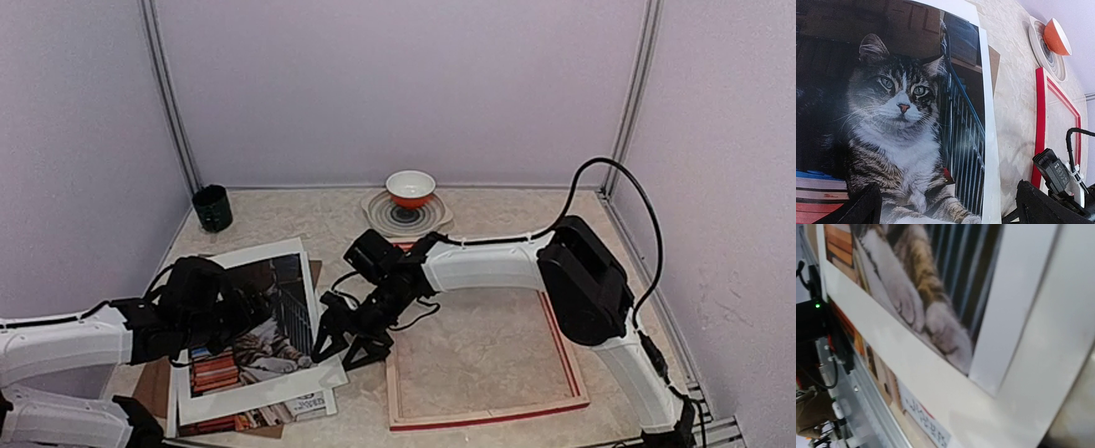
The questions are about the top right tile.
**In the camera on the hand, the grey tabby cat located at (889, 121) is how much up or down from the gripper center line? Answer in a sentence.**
Offset is 0.6 inches up.

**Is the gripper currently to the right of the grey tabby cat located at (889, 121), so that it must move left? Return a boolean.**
true

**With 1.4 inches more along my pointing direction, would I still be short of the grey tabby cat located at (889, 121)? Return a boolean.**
true

